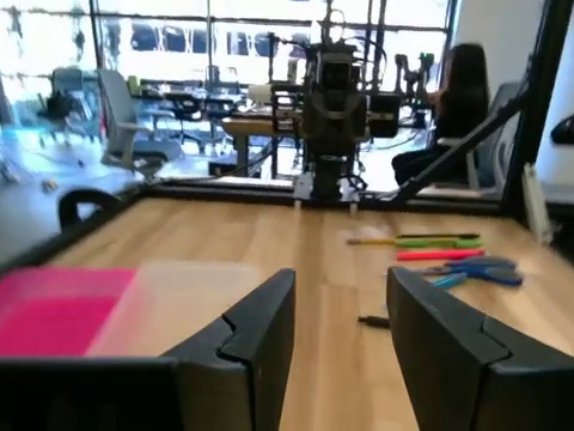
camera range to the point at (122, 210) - 70.2 centimeters
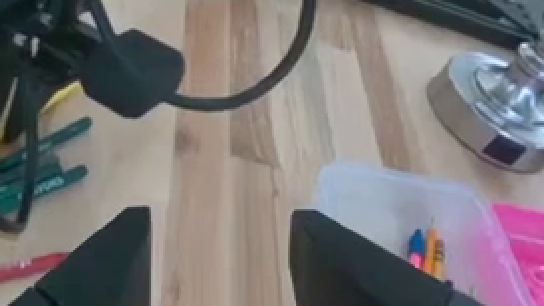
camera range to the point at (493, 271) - 46.8 centimeters
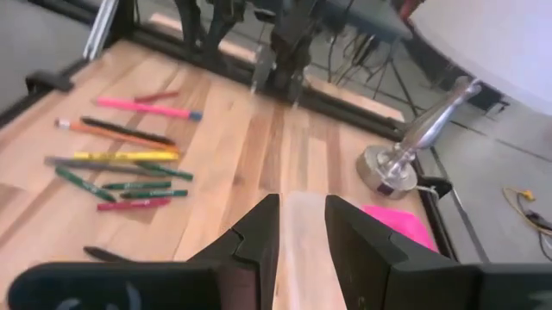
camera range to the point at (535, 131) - 406.1 centimeters
